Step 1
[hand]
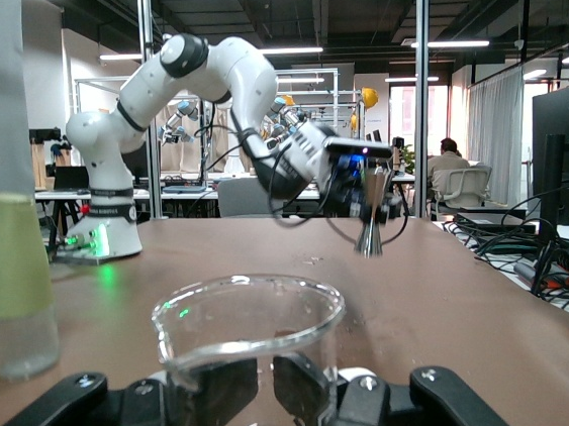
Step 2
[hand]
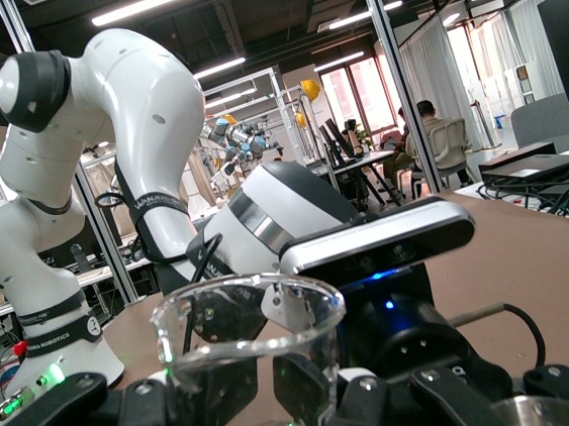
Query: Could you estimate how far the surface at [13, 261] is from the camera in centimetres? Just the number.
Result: 65.9
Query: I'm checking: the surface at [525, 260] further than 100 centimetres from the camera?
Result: no
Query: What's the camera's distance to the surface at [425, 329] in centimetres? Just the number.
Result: 19.4
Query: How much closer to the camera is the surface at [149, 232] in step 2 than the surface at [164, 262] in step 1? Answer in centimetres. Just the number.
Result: 66.3
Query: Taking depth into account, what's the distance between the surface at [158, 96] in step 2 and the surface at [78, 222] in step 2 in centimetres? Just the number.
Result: 47.4
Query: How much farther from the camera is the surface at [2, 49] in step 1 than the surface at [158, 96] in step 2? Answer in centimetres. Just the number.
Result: 121.6
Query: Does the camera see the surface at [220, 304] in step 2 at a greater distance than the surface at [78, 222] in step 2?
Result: no
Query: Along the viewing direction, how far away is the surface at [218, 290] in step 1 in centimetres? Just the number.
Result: 15.6
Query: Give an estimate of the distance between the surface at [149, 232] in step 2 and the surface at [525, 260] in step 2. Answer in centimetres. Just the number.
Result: 61.0
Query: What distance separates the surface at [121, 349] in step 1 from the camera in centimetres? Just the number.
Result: 58.4
